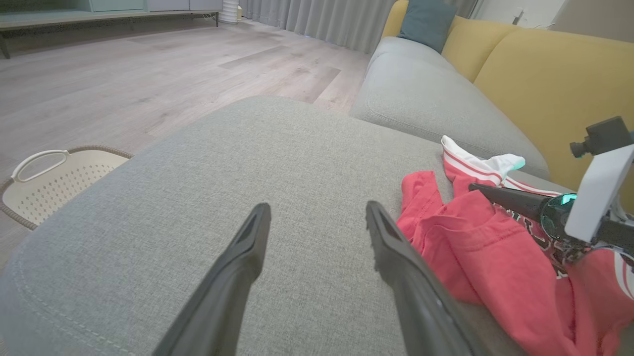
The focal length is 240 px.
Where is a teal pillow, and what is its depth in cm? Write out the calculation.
Pixel: (430, 14)
Opposite edges: (405, 13), (448, 29)
Span in pixels = √((448 - 405)² + (29 - 13)²) = 46 px
True span ≈ 43.2 cm
Distance from the camera = focal length · true span / span in pixels = 240 · 43.2 / 46 = 225.4 cm
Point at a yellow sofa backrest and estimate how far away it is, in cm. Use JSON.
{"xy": [553, 75], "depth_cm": 78.2}
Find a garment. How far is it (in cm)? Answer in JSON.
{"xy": [454, 230], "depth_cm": 19.2}
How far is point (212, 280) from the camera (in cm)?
7.0
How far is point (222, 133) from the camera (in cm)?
34.1
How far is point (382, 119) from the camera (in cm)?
63.8
